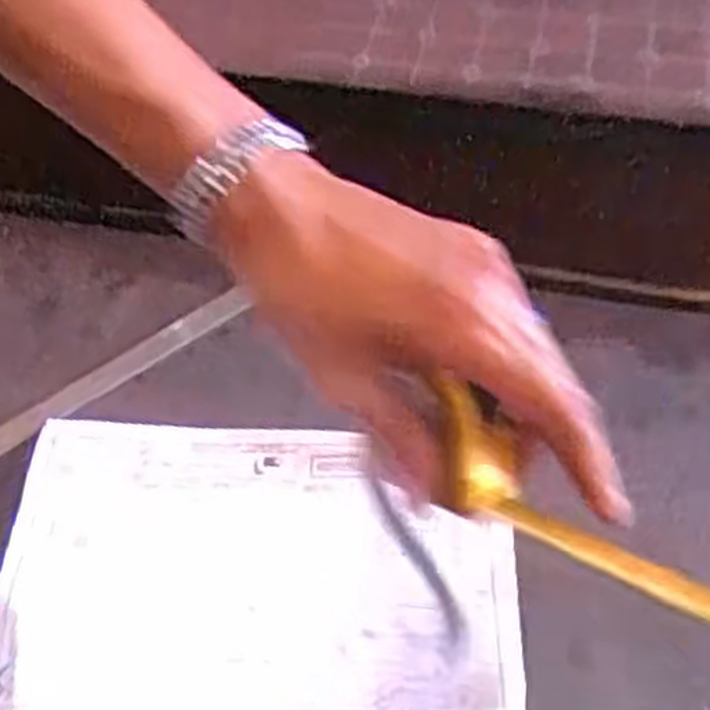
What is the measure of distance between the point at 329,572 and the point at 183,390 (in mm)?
174

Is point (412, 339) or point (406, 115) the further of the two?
point (406, 115)

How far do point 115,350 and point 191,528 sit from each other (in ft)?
0.573

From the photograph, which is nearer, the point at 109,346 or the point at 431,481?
the point at 431,481

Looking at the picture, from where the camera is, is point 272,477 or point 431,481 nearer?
point 431,481

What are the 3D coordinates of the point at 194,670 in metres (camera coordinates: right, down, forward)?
(-0.087, 0.172, 0.530)

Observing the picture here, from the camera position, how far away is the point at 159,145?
1.092 feet

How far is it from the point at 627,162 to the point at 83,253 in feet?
1.707

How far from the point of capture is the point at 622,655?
1.777ft

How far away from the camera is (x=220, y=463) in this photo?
631 mm

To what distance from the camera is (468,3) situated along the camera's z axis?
102.4cm

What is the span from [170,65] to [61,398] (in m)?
0.389

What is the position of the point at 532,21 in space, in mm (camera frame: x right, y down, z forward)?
(168, -322, 1020)

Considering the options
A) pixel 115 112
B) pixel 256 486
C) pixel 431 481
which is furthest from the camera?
pixel 256 486

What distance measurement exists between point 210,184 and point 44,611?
31.5 cm

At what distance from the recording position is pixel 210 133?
33.6cm

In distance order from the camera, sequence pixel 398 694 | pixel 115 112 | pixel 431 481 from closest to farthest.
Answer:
pixel 115 112
pixel 431 481
pixel 398 694

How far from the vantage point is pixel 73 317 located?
0.745 m

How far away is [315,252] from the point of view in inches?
13.46

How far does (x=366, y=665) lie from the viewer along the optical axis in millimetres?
542

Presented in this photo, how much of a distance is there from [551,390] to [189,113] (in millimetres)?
149

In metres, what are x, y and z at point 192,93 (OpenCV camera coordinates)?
(-0.054, -0.086, 0.332)

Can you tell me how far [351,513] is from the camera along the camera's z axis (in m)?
0.606
